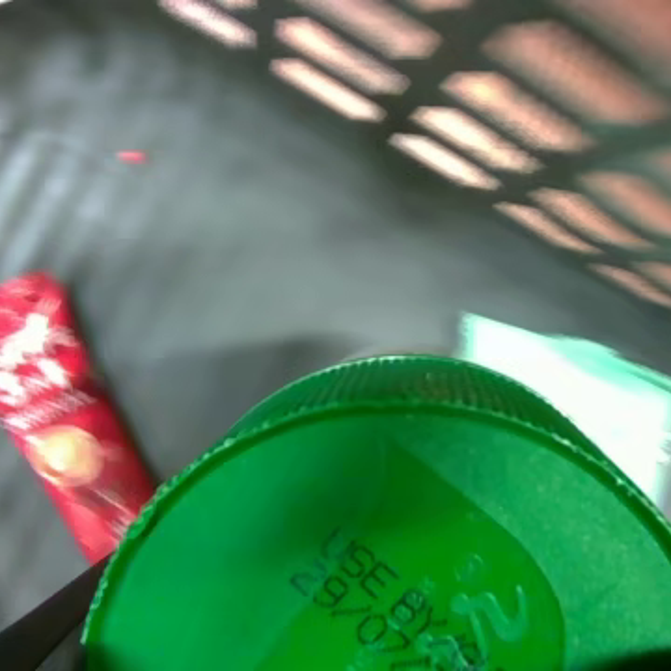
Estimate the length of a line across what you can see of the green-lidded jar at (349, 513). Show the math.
Real span ≈ 5.0 cm
Opposite edges: (144, 513), (658, 513)
Span in pixels = 658 − 144 = 514 px
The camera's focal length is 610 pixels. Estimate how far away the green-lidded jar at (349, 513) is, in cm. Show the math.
Distance from the camera = focal length × real span ÷ span in pixels = 610 × 5.0 ÷ 514 = 5.9 cm
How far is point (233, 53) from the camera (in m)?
0.160
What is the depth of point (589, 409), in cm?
20.3
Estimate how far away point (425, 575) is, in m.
0.059
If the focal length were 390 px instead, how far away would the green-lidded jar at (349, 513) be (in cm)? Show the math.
Distance from the camera = focal length × real span ÷ span in pixels = 390 × 5.0 ÷ 514 = 3.8 cm
